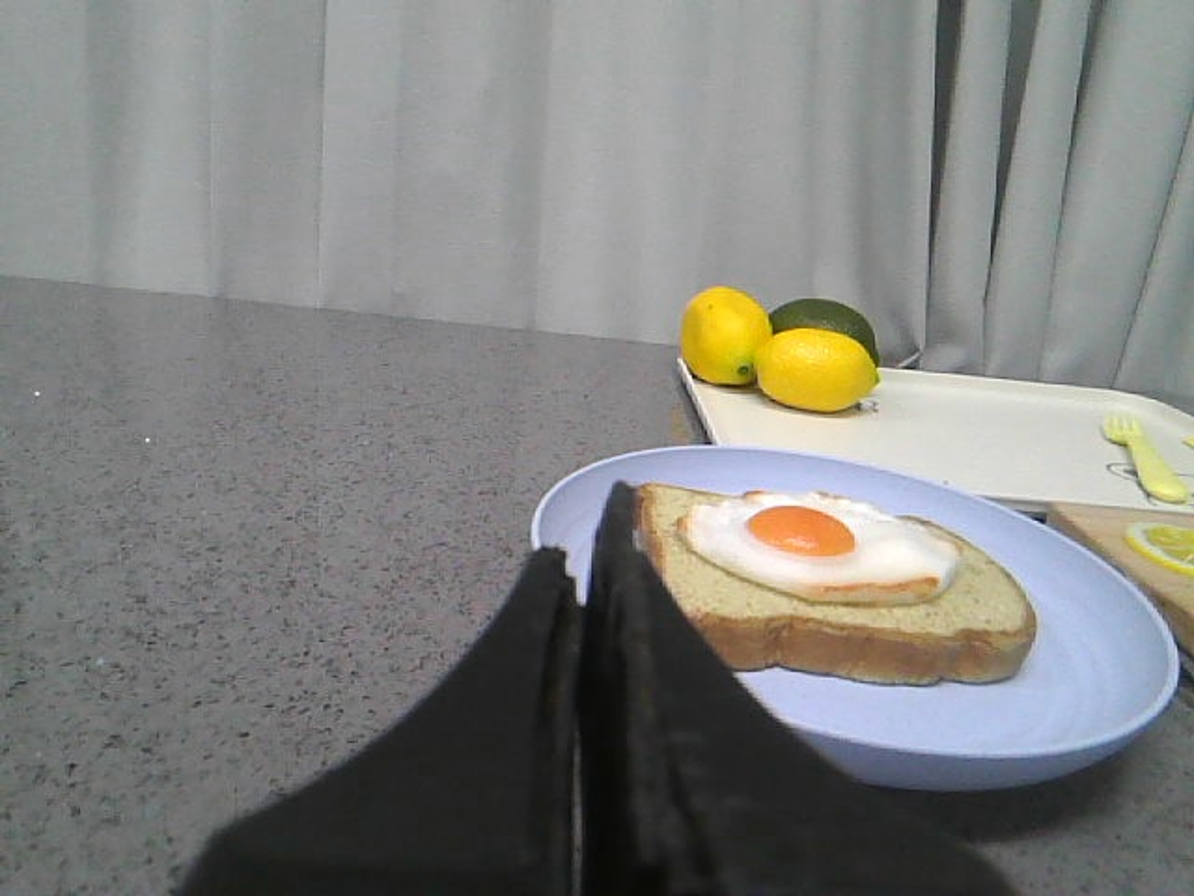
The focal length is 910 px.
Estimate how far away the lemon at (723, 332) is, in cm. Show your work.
True size ~ 7.1 cm
Opposite edges: (707, 379), (739, 289)
Apparent size = sqrt((739 - 707)**2 + (379 - 289)**2) = 96 px
Depth = focal length * true size / apparent size = 910 * 7.1 / 96 = 67.3 cm
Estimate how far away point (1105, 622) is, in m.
0.337
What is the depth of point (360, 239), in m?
0.759
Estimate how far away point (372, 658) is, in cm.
30.2
